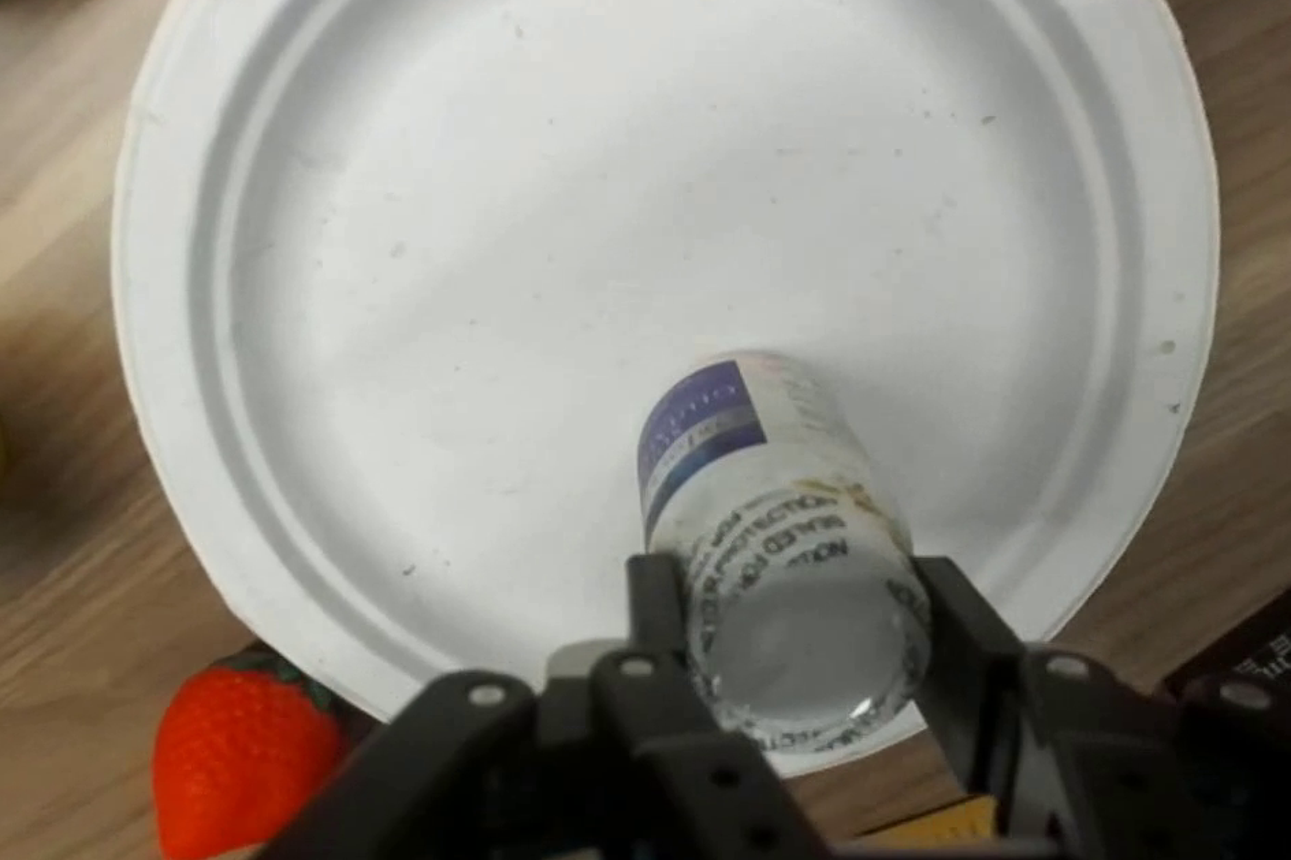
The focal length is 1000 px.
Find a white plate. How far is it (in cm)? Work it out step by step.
Position in the image: (554, 233)
Edge pixels: (121, 352), (1209, 352)
Size in the image = 1209 - 121 = 1088 px
Physical size ≈ 21.6 cm
Distance = focal length × physical size / size in the image = 1000 × 21.6 / 1088 = 19.9 cm
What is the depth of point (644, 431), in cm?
21.7
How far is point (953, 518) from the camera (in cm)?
22.9
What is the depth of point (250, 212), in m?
0.192
